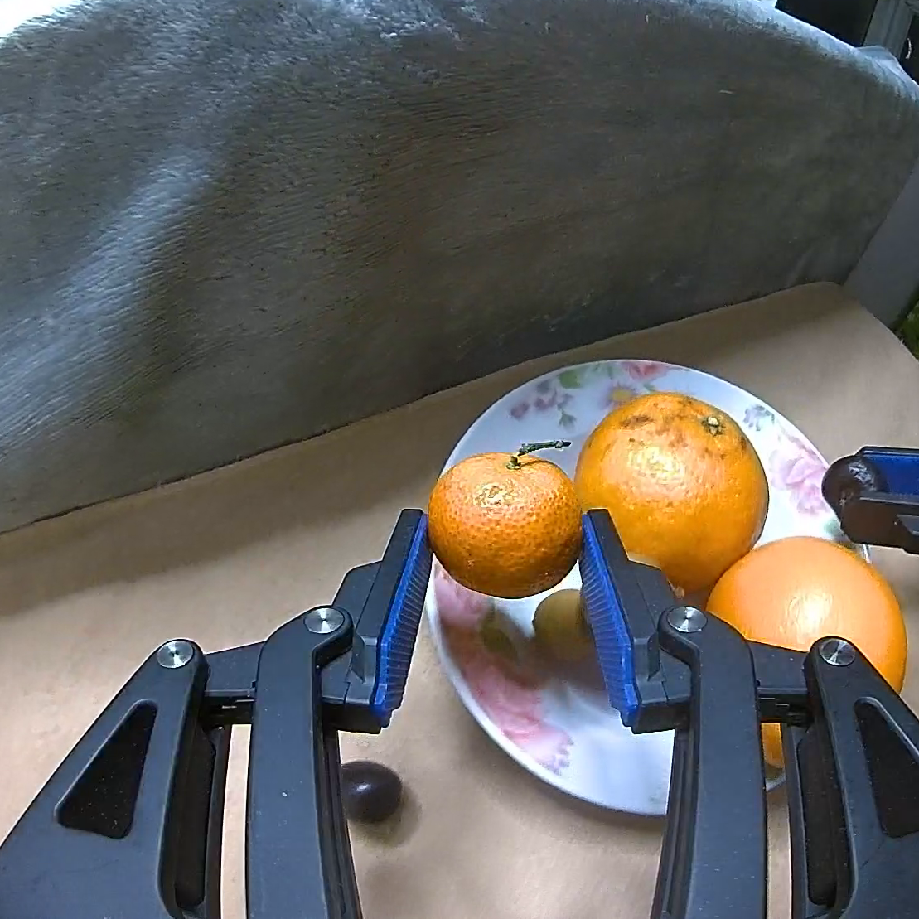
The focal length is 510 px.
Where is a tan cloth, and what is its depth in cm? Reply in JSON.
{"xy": [102, 587], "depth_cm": 14.1}
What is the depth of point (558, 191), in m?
0.162
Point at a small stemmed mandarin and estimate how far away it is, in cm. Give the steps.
Position in the image: (505, 524)
Edge pixels: (429, 525), (580, 525)
Size in the image = 580 - 429 = 151 px
Physical size ≈ 3.3 cm
Distance = focal length * physical size / size in the image = 510 * 3.3 / 151 = 11.1 cm
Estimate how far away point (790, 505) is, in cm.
19.3
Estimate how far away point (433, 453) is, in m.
0.198
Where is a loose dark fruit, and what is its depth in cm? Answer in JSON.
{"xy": [371, 791], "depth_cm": 10.9}
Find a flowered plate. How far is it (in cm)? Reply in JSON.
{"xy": [516, 696], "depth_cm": 13.1}
